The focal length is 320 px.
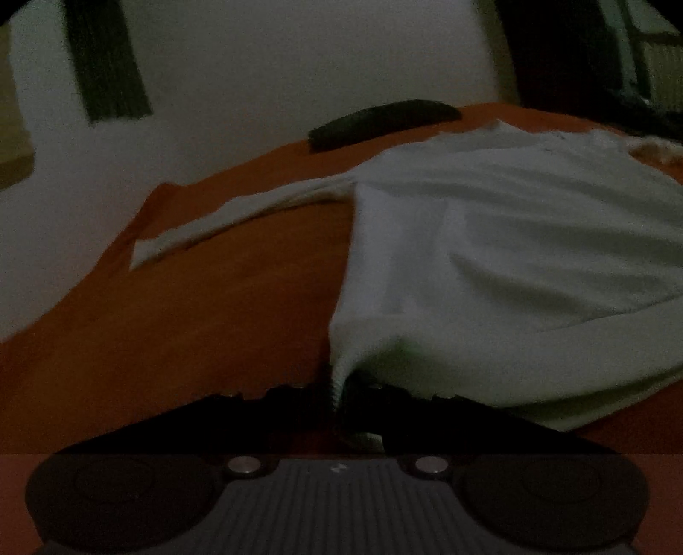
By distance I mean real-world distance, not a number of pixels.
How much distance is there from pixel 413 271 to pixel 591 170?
347mm

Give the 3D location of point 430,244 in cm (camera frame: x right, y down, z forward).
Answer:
(7.4, -4.4, 25.9)

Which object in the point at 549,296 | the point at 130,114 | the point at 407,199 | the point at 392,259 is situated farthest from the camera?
the point at 130,114

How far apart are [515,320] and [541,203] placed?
19.2cm

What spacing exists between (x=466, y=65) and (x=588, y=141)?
1.161 m

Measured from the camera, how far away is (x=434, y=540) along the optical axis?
0.041m

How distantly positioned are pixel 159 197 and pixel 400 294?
1.114m

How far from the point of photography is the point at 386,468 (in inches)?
2.40

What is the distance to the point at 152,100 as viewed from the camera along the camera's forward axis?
1094mm

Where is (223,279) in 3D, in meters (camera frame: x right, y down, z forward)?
(-0.133, -0.020, 0.343)

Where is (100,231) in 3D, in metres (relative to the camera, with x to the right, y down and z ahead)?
(-0.712, -0.194, 0.734)

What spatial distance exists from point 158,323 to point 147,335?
1.9cm

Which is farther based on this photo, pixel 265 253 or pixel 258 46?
pixel 258 46

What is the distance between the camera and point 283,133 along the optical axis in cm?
127.2

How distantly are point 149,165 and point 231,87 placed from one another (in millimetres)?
498

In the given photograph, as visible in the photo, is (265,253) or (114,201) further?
(114,201)

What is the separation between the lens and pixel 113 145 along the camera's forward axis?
83.4cm

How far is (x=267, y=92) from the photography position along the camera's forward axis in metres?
1.171

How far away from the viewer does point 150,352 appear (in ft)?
0.867

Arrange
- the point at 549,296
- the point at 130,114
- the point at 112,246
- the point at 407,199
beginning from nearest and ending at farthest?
the point at 549,296 < the point at 407,199 < the point at 112,246 < the point at 130,114

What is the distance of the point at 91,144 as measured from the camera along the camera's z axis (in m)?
0.719

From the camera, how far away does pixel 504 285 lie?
19.5cm
